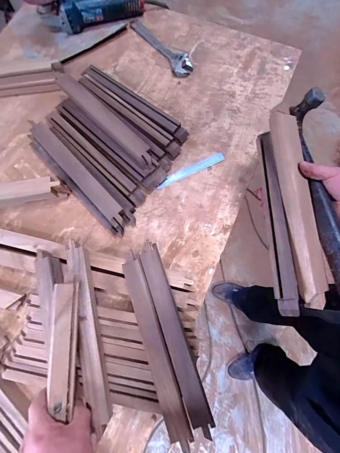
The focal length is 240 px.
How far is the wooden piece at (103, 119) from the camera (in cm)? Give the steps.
Opposite edges: (55, 72), (151, 162)
Actual span across the view ≈ 28.6 cm
Apparent span = √((151 − 55)² + (162 − 72)²) = 132 px
Depth = focal length × actual span ÷ apparent span = 240 × 28.6 ÷ 132 = 52.0 cm
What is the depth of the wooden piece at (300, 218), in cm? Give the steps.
Opposite edges: (279, 104), (320, 308)
Actual span across the view ≈ 32.4 cm
Apparent span = √((320 − 279)² + (308 − 104)²) = 208 px
Depth = focal length × actual span ÷ apparent span = 240 × 32.4 ÷ 208 = 37.4 cm
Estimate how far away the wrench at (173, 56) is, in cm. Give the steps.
Opposite edges: (137, 19), (189, 75)
Actual span across the view ≈ 20.1 cm
Apparent span = √((189 − 137)² + (75 − 19)²) = 76 px
Depth = focal length × actual span ÷ apparent span = 240 × 20.1 ÷ 76 = 63.5 cm
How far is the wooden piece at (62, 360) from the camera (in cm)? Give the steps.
Opposite edges: (67, 282), (59, 422)
Actual span across the view ≈ 20.4 cm
Apparent span = √((67 − 59)² + (422 − 282)²) = 140 px
Depth = focal length × actual span ÷ apparent span = 240 × 20.4 ÷ 140 = 35.0 cm
